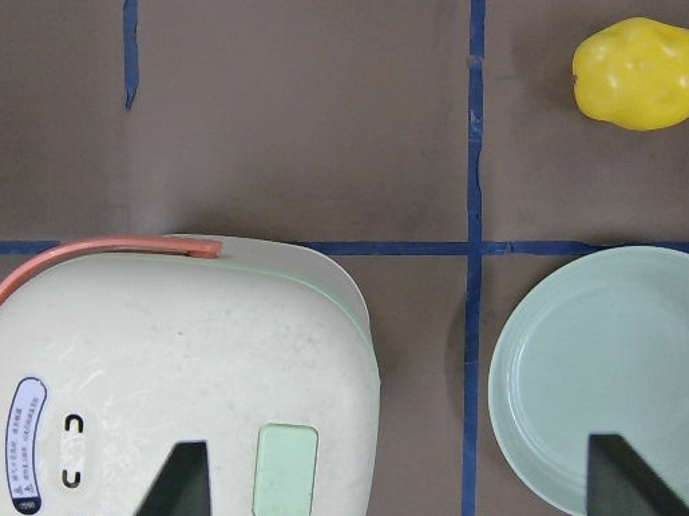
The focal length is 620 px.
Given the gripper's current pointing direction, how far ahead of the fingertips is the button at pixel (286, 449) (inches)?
The forward offset of the button at pixel (286, 449) from the gripper's fingertips along the gripper's axis is 4.2 in.
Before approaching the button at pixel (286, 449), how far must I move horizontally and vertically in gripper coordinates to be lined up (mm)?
The alignment correction needed for the button at pixel (286, 449) in the end effector's frame is 39 mm to the left and 49 mm down.
